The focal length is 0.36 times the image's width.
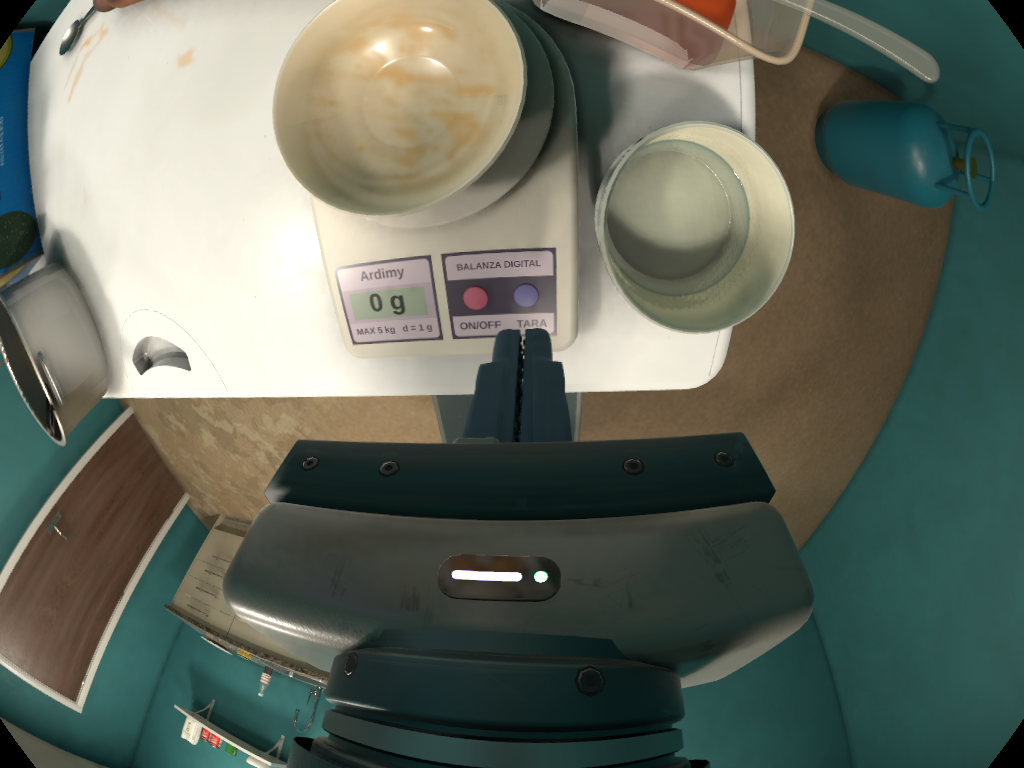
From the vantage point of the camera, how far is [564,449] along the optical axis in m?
0.076

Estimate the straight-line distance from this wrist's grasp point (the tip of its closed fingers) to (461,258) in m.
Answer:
0.077

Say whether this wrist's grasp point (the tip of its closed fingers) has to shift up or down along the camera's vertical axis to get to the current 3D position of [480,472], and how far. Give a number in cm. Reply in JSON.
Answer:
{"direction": "down", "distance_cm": 3.3}

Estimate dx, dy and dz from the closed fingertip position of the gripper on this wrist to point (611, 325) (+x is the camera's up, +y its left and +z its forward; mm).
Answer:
(25, -64, 86)

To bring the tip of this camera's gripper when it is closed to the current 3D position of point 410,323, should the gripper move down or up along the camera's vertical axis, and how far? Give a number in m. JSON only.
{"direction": "up", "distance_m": 0.023}

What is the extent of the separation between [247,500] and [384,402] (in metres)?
1.520

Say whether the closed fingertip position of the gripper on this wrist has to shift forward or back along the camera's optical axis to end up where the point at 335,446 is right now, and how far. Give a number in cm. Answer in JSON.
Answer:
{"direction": "back", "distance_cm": 8.3}

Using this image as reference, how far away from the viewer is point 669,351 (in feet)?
0.843

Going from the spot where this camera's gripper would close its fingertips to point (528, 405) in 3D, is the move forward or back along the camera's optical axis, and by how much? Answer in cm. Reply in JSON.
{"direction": "back", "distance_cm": 5.2}

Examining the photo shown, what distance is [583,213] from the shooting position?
208mm

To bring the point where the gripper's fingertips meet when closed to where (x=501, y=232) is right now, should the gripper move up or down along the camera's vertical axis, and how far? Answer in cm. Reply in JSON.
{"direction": "up", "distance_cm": 6.9}

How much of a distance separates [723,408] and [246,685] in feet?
10.939

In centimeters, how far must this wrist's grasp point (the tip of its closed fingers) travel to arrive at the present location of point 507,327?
6.6

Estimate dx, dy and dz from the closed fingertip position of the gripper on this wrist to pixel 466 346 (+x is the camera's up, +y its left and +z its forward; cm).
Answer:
(0.8, 3.4, 7.1)

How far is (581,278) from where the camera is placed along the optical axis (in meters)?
0.232

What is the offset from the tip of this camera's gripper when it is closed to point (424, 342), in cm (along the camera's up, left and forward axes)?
(1.1, 6.2, 7.1)

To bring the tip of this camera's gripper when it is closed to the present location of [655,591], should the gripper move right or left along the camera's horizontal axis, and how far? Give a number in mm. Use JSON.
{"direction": "right", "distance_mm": 16}

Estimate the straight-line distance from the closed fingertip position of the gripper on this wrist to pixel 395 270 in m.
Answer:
0.102

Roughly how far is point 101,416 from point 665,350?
3.125 m

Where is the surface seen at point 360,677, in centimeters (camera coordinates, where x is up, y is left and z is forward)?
(-3.8, 2.0, 3.5)
